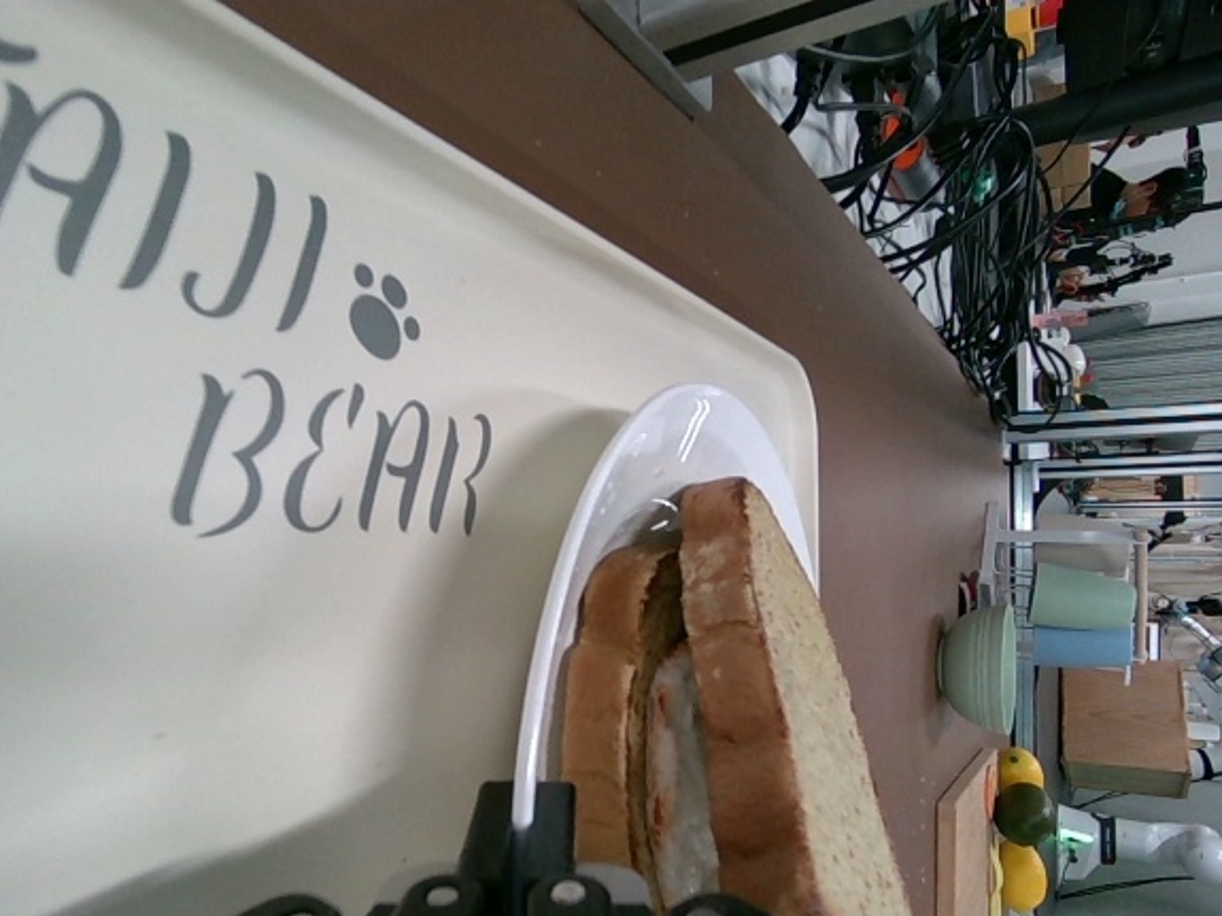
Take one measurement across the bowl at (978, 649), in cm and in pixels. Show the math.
Actual size: about 10.4 cm
Opposite edges: (977, 608), (977, 723)
Size in the image = 723 - 608 = 115 px
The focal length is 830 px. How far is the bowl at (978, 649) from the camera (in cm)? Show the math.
Depth = focal length * actual size / size in the image = 830 * 10.4 / 115 = 75.1 cm
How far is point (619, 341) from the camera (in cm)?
26.0
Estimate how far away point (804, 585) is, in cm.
25.5
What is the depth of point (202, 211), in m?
0.140
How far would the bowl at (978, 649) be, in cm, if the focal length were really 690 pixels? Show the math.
Depth = focal length * actual size / size in the image = 690 * 10.4 / 115 = 62.4 cm
